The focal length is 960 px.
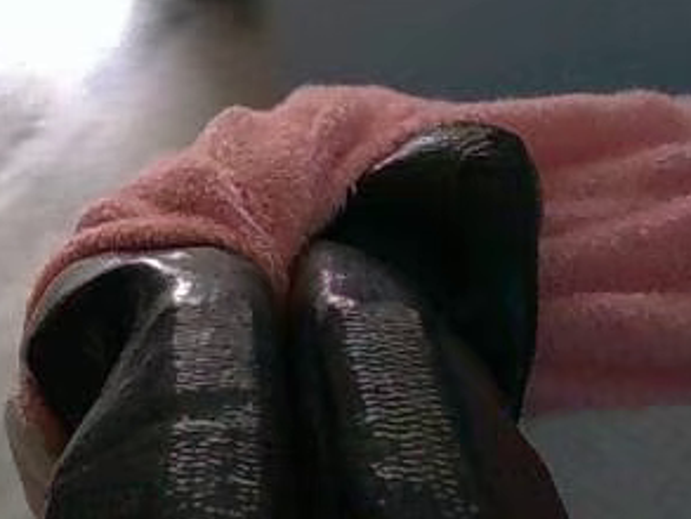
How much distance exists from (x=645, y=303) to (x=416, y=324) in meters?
0.04

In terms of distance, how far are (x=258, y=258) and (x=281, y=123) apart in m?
0.03

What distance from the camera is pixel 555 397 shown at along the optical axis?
10.4 cm

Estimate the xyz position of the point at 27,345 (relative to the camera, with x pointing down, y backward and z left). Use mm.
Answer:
(9, -92, 31)

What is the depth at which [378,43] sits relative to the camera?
389 millimetres

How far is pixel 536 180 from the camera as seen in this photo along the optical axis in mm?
98

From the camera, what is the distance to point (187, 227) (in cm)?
9.6

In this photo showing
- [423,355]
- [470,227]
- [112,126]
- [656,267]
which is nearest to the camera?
[423,355]

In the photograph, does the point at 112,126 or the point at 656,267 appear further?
the point at 112,126

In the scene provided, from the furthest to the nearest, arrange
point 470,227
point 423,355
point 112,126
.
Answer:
1. point 112,126
2. point 470,227
3. point 423,355

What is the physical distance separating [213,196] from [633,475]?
0.167 feet

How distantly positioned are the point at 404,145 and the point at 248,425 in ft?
0.15

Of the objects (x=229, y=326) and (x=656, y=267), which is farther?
(x=656, y=267)

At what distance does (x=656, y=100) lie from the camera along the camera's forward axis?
0.12m

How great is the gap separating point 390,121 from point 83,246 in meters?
0.04

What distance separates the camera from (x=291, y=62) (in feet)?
1.29

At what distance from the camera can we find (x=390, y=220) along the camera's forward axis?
9.6 cm

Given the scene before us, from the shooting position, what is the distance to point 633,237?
0.373 ft

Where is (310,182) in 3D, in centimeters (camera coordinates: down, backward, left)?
(-0.8, -10.3, 0.4)

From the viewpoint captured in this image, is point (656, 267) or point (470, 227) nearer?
point (470, 227)

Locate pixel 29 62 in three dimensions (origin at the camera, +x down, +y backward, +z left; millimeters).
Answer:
(-271, -1278, 434)

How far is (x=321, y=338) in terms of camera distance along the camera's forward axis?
74 millimetres

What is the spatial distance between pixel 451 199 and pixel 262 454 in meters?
0.04
